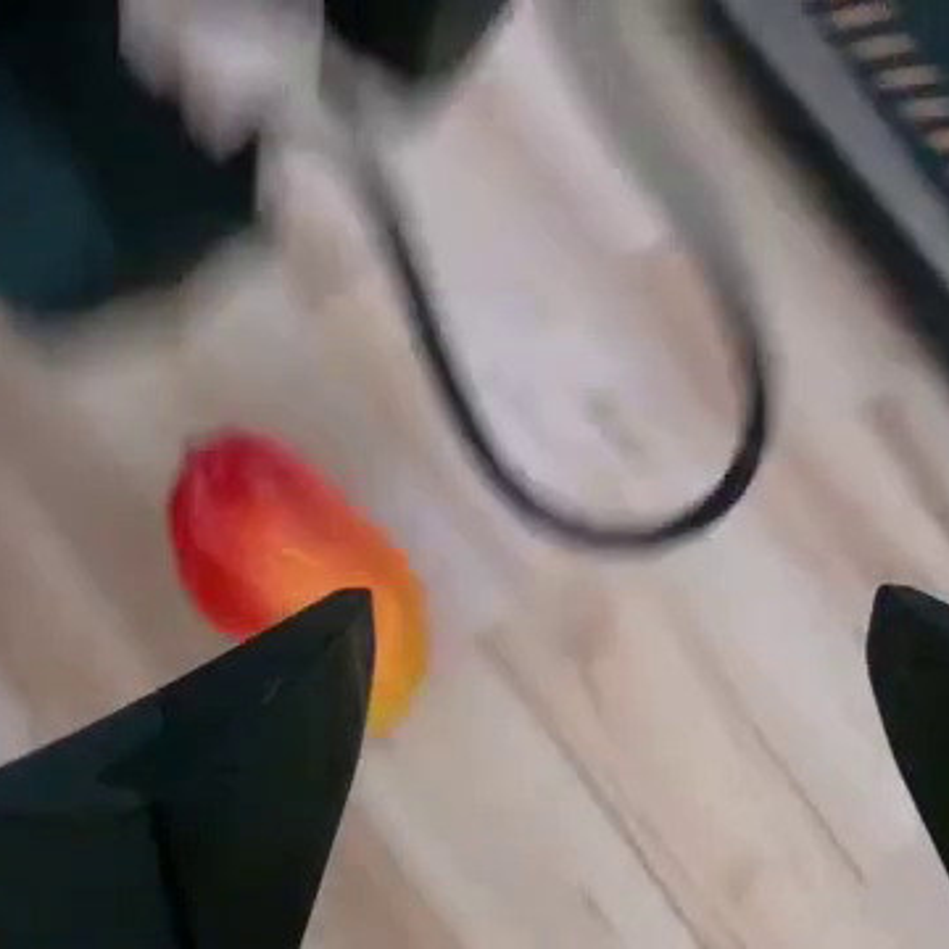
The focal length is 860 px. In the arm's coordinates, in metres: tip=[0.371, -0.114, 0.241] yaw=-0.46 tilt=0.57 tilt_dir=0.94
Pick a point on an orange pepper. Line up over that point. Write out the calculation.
Orange pepper: at (275, 541)
Spot straight below the gripper: (503, 648)
Offset right in the picture ~ -0.083 m
Offset up in the picture ~ 0.035 m
Picture right, in the arm's axes = (cos(yaw), sin(yaw)) = (cos(-0.46), sin(-0.46)) = (0.896, -0.444)
Picture up, in the arm's axes = (-sin(yaw), cos(yaw)) = (0.444, 0.896)
Move = offset right * picture right + offset up * picture up = -0.083 * (0.896, -0.444) + 0.035 * (0.444, 0.896) = (-0.059, 0.068) m
Target = tip + move = (0.371, -0.114) + (-0.059, 0.068) = (0.312, -0.046) m
Length of the move = sqrt((-0.059)**2 + 0.068**2) = 0.090 m
Lined up to begin with (within 0.02 m)? 0.090 >= 0.02, so no
